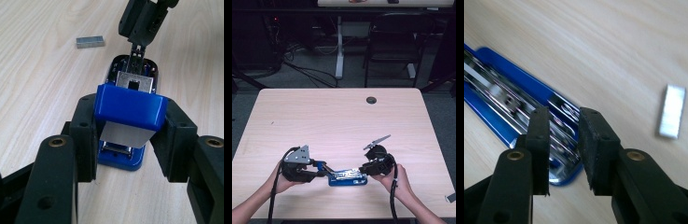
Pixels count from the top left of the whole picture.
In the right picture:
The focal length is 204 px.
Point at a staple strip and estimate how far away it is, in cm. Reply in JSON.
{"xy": [672, 110], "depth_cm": 14.0}
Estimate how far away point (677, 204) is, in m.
0.046
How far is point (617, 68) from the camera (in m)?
0.162
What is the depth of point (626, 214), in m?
0.060
